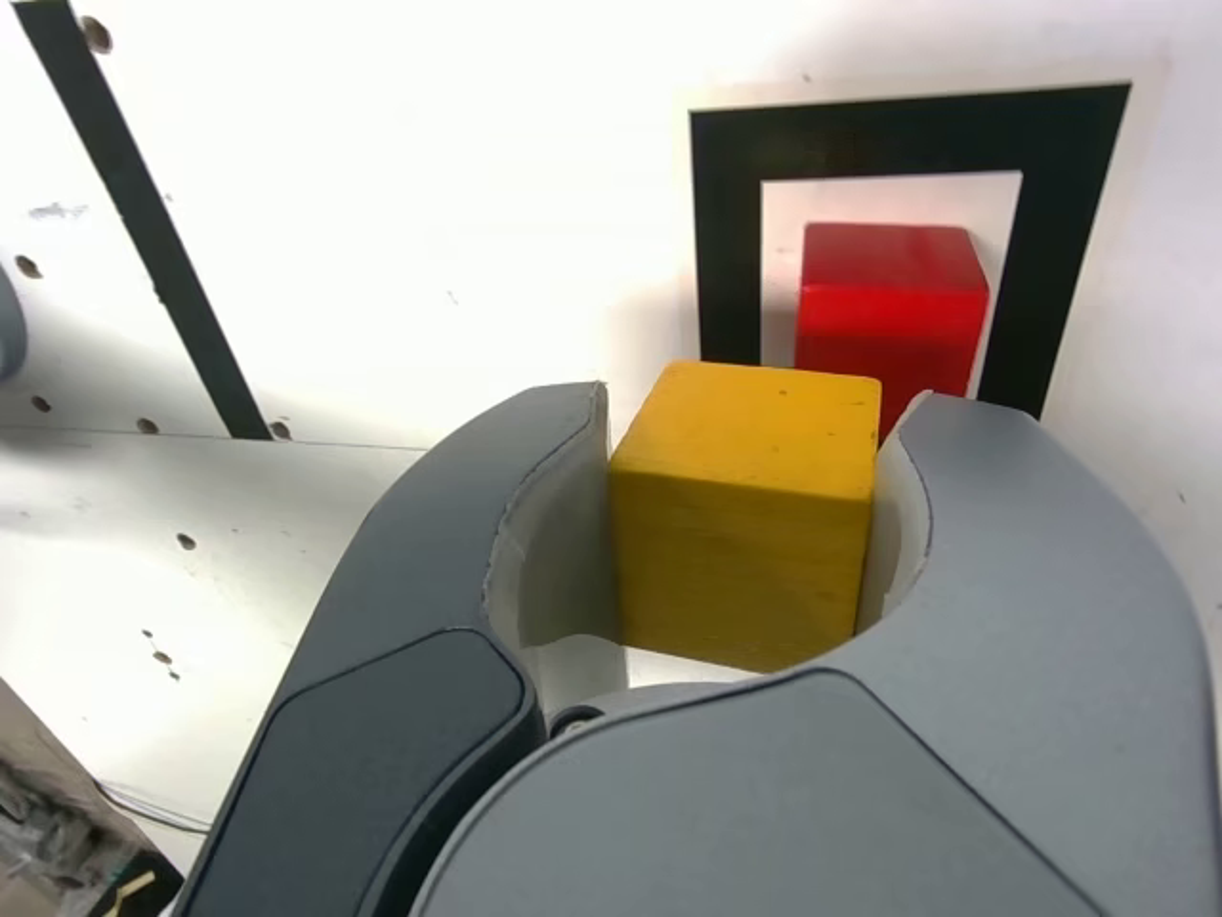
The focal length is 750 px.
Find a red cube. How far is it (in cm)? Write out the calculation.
Location: (892, 304)
Opposite edges: (797, 325), (977, 338)
Span in the image = √((977 - 797)² + (338 - 325)²) = 180 px
True span ≈ 3.8 cm
Distance = focal length × true span / span in the image = 750 × 3.8 / 180 = 15.8 cm
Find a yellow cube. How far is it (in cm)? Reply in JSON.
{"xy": [787, 549], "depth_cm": 10.7}
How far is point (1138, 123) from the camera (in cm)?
16.6
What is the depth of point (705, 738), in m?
0.058
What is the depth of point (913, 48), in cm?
16.7
